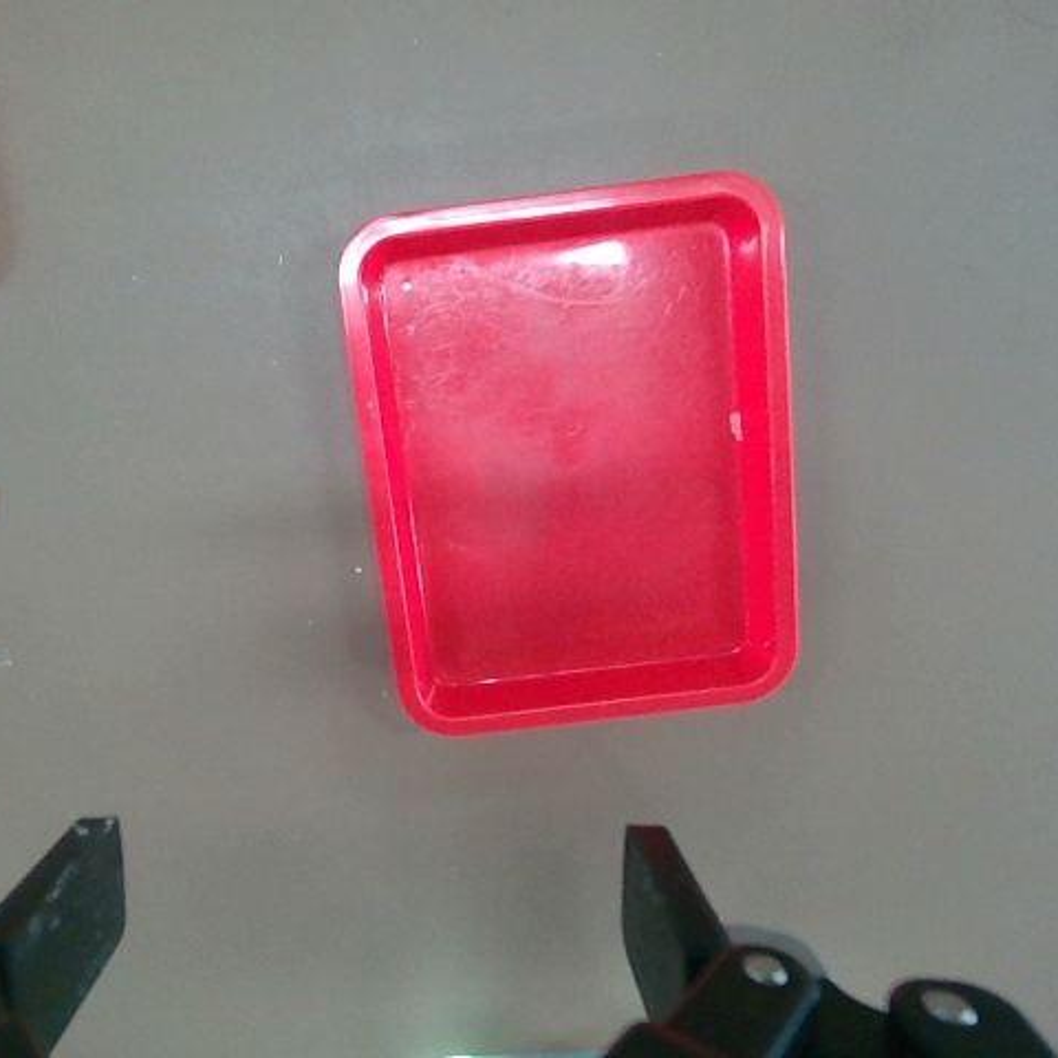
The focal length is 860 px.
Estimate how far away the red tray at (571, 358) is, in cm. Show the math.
True size: about 33.0 cm
Edge pixels: (554, 195), (618, 716)
Apparent size = sqrt((618 - 554)^2 + (716 - 195)^2) = 525 px
Distance from the camera = focal length * true size / apparent size = 860 * 33.0 / 525 = 54.1 cm
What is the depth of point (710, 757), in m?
0.60
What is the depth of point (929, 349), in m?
0.54
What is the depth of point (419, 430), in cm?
55.2
